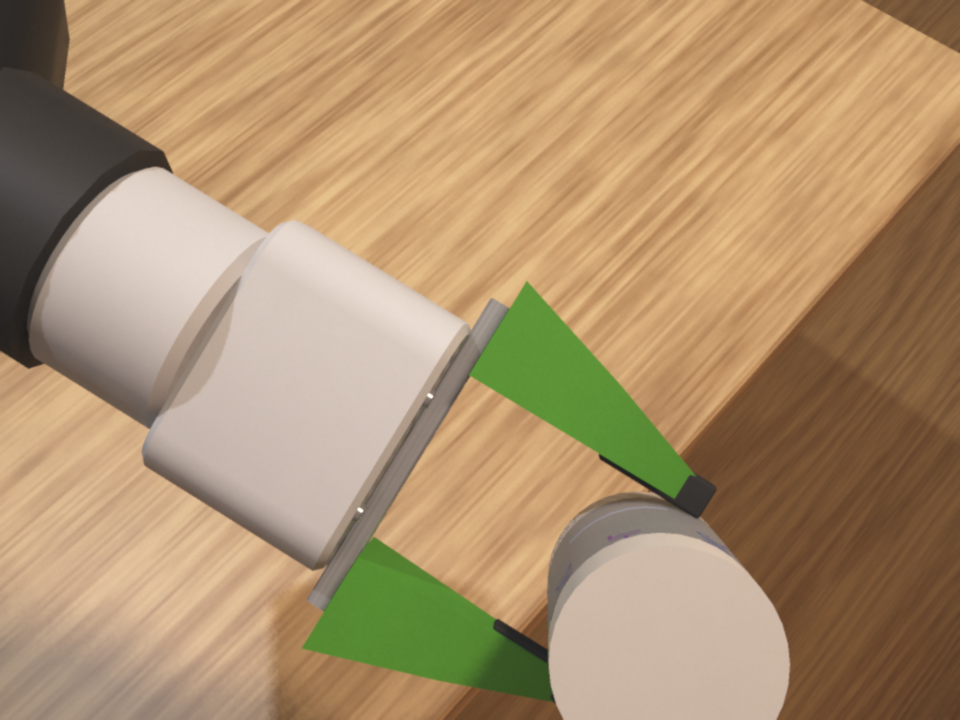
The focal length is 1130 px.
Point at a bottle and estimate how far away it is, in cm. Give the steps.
Pixel: (658, 620)
Endpoints: (547, 605), (772, 605)
Size in pixels = 772 - 547 = 225 px
Physical size ~ 5.1 cm
Depth = focal length * physical size / size in pixels = 1130 * 5.1 / 225 = 25.6 cm
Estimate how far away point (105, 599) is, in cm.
55.6
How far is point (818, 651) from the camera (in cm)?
117.2
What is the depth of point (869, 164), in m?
0.69
